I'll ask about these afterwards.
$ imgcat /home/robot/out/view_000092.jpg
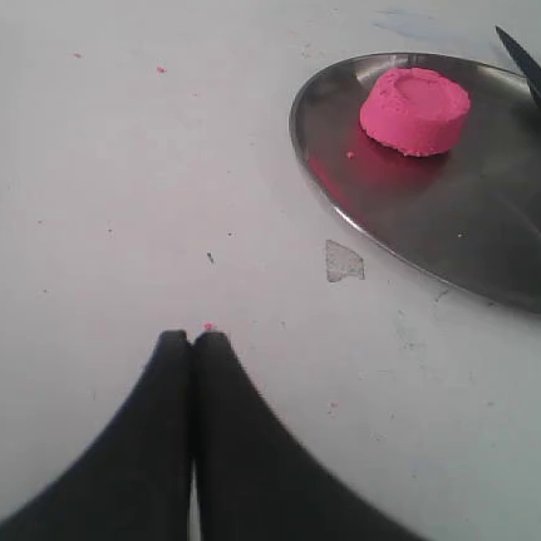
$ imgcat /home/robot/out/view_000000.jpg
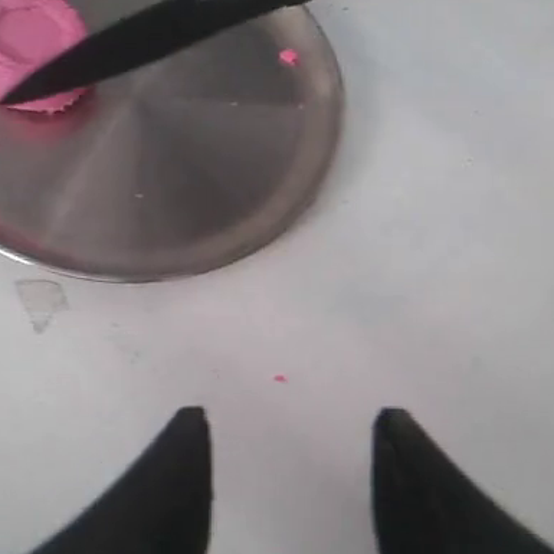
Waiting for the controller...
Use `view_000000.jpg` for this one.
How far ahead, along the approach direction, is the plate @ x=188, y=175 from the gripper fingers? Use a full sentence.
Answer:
In the gripper's forward direction, the gap from the tips to the plate @ x=188, y=175 measures 12.2 in.
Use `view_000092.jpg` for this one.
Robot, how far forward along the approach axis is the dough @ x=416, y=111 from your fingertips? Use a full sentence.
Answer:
Ignoring sideways offset, the dough @ x=416, y=111 is ahead of the fingertips along the gripper's axis by 11.6 in.
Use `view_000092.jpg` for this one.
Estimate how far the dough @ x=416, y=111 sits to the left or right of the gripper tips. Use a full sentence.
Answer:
For the fingers to line up with the dough @ x=416, y=111, the hand should shift 5.7 in to the right.
